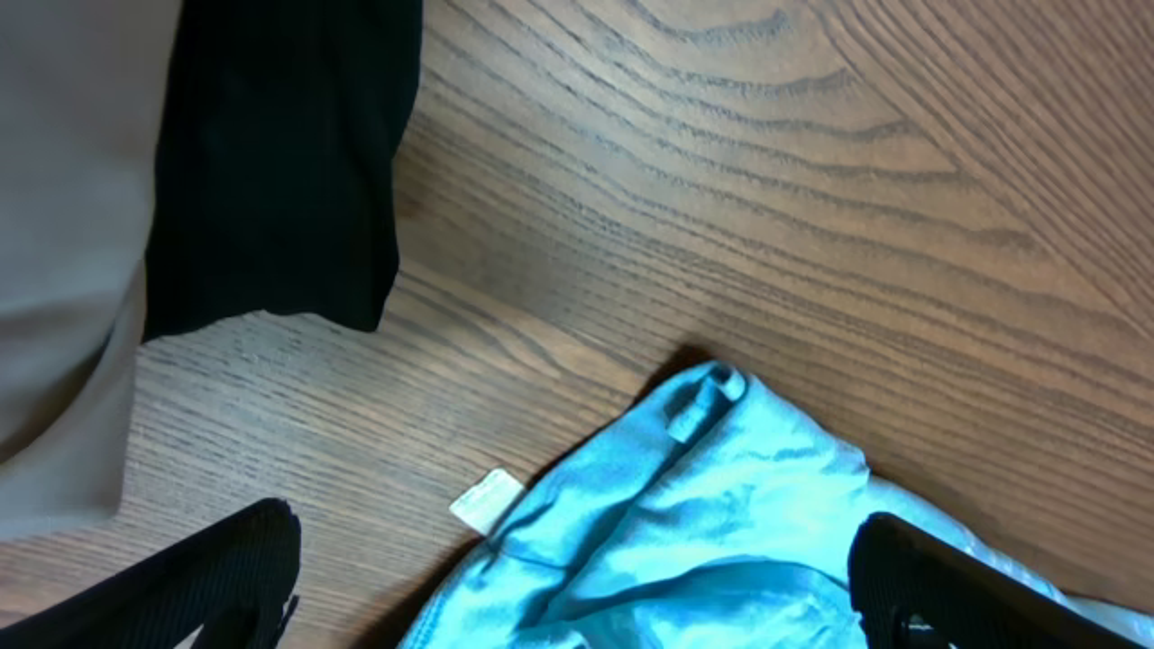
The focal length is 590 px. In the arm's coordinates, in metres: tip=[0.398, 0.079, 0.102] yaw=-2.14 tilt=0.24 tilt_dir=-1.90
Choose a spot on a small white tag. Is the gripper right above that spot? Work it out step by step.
Small white tag: at (491, 498)
Where the gripper would land: (499, 300)
Offset right in the image: about -0.006 m
Offset up in the image: about -0.081 m
Image right, in the arm's axes = (cos(yaw), sin(yaw)) = (cos(-2.14), sin(-2.14)) = (-0.539, -0.842)
Image up, in the arm's axes = (-sin(yaw), cos(yaw)) = (0.842, -0.539)
Move = offset right * image right + offset up * image up = -0.006 * (-0.539, -0.842) + (-0.081) * (0.842, -0.539) = (-0.065, 0.049) m
New position = tip + move = (0.398, 0.079) + (-0.065, 0.049) = (0.333, 0.128) m
Distance to move = sqrt((-0.065)^2 + 0.049^2) = 0.081 m
Lined up (within 0.02 m)? 0.081 >= 0.02, so no
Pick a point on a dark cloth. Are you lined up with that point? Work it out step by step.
Dark cloth: at (291, 96)
Where the gripper would land: (499, 300)
Offset right in the image: about -0.041 m
Offset up in the image: about 0.064 m
Image right, in the arm's axes = (cos(yaw), sin(yaw)) = (cos(-2.14), sin(-2.14)) = (-0.539, -0.842)
Image up, in the arm's axes = (-sin(yaw), cos(yaw)) = (0.842, -0.539)
Move = offset right * image right + offset up * image up = -0.041 * (-0.539, -0.842) + 0.064 * (0.842, -0.539) = (0.076, 0.000) m
New position = tip + move = (0.398, 0.079) + (0.076, 0.000) = (0.474, 0.079) m
Distance to move = sqrt(0.076^2 + 0.000^2) = 0.076 m
Lined up (within 0.02 m)? 0.076 >= 0.02, so no
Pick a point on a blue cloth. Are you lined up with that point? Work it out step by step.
Blue cloth: at (671, 547)
Where the gripper would land: (499, 300)
Offset right in the image: about 0.057 m
Offset up in the image: about -0.091 m
Image right, in the arm's axes = (cos(yaw), sin(yaw)) = (cos(-2.14), sin(-2.14)) = (-0.539, -0.842)
Image up, in the arm's axes = (-sin(yaw), cos(yaw)) = (0.842, -0.539)
Move = offset right * image right + offset up * image up = 0.057 * (-0.539, -0.842) + (-0.091) * (0.842, -0.539) = (-0.107, 0.001) m
New position = tip + move = (0.398, 0.079) + (-0.107, 0.001) = (0.291, 0.080) m
Distance to move = sqrt((-0.107)^2 + 0.001^2) = 0.107 m
Lined up (within 0.02 m)? 0.107 >= 0.02, so no
